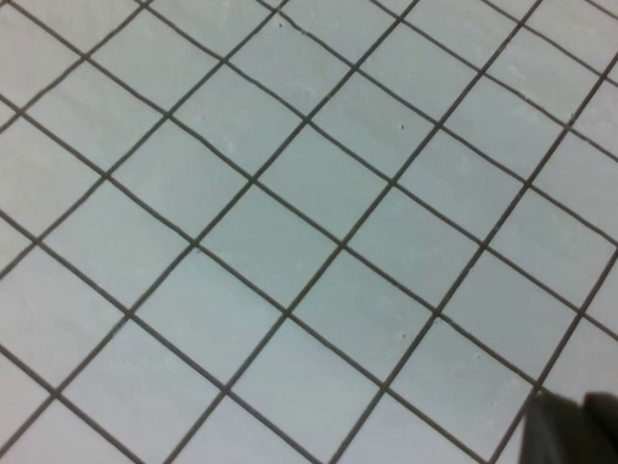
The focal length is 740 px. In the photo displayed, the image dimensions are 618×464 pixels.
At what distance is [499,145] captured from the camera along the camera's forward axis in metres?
0.35

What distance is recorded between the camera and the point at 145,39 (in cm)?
34.6

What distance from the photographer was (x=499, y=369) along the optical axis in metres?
0.30

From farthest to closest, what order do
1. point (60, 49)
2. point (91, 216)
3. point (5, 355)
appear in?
point (60, 49) > point (91, 216) > point (5, 355)

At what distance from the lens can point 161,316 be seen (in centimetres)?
29.2

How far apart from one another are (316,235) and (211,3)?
13.2cm

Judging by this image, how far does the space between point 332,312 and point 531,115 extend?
143 millimetres

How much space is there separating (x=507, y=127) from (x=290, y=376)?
16.1 cm

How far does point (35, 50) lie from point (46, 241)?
96 mm

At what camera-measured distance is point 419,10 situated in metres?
0.38

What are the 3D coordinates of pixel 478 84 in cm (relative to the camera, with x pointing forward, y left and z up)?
(36.3, -8.2, 7.1)

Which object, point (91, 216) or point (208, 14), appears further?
point (208, 14)

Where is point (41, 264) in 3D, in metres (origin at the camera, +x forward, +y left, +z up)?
(0.294, 0.107, -0.013)

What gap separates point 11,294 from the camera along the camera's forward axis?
287mm

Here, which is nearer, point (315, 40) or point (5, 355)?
point (5, 355)

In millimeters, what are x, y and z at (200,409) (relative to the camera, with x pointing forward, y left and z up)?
(279, 41, -68)

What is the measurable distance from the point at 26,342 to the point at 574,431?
231 millimetres

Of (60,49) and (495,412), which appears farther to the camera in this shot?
(60,49)

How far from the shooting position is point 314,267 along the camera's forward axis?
0.31m

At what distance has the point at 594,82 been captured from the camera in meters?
0.37

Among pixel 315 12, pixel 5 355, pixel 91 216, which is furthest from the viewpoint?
pixel 315 12

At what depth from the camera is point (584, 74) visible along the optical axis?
37.5 centimetres

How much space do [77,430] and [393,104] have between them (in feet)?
0.66
